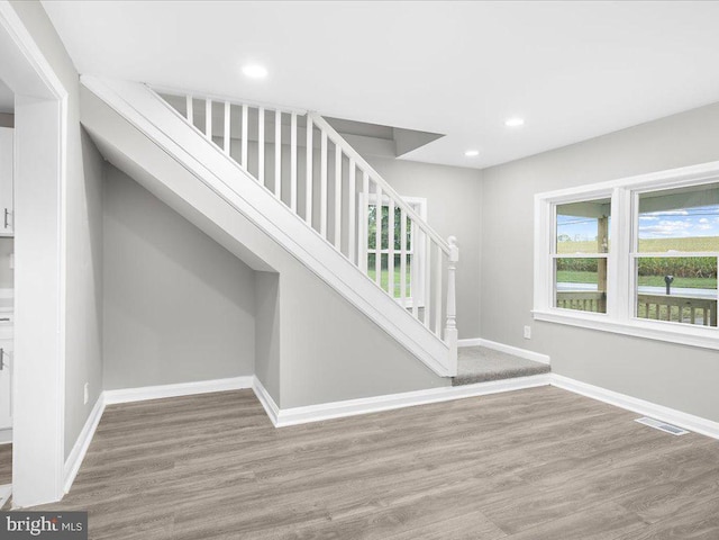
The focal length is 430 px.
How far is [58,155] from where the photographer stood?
211 centimetres

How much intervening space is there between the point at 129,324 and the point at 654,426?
4.25 meters

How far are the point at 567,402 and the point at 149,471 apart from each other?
330cm

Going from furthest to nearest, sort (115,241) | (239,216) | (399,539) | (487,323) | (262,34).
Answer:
(487,323) > (115,241) > (239,216) > (262,34) > (399,539)

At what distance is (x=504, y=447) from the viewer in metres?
2.84

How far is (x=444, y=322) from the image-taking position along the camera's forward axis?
488cm

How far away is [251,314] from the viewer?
406cm

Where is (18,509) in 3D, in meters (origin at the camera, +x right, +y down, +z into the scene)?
(-1.64, 1.15, 2.05)

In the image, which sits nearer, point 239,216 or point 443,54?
point 443,54

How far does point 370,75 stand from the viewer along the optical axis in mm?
2719

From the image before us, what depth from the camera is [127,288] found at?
362 centimetres

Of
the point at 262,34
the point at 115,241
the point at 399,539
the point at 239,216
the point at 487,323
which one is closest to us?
the point at 399,539

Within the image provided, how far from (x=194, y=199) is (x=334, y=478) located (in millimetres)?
2001

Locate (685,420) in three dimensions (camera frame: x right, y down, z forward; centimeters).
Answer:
(245, 112, 320)

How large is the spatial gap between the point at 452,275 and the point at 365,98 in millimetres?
1684

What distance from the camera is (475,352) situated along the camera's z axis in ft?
15.7

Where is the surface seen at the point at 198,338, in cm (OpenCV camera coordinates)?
(-146, 62, 387)

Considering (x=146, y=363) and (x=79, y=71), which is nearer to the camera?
(x=79, y=71)

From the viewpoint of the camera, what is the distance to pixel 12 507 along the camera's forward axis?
2.05m

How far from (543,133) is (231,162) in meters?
2.69

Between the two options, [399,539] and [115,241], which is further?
[115,241]

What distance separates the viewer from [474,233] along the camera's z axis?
205 inches

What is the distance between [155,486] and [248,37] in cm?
246
